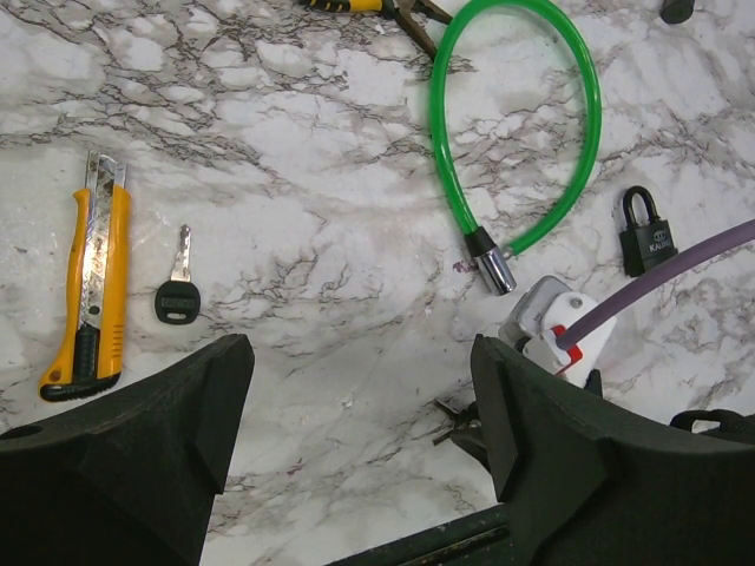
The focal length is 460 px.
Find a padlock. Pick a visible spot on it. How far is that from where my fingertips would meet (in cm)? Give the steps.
Where the fingertips would meet: pixel (360, 347), depth ≈ 14.9 cm
Padlock: pixel (649, 242), depth ≈ 44.9 cm
Forward = object depth − fingertip depth = 44.9 − 14.9 = 30.0 cm
Right of the fingertips ≈ 26.9 cm
Down from the fingertips ≈ -6.4 cm
Straight-line distance = √(forward² + right² + down²) = √(30.0² + 26.9² + (-6.4)²) = 40.8 cm
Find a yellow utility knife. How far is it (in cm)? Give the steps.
Pixel: (85, 368)
Edges: (76, 397), (118, 163)
Size in pixels = √((118 − 76)² + (397 − 163)²) = 238 px
Actual size ≈ 13.8 cm
Distance from the camera = focal length × actual size / size in pixels = 460 × 13.8 / 238 = 26.7 cm
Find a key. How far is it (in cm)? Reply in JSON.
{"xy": [177, 300], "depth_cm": 29.1}
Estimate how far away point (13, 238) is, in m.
0.260
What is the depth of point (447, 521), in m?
0.379
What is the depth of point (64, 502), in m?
0.062
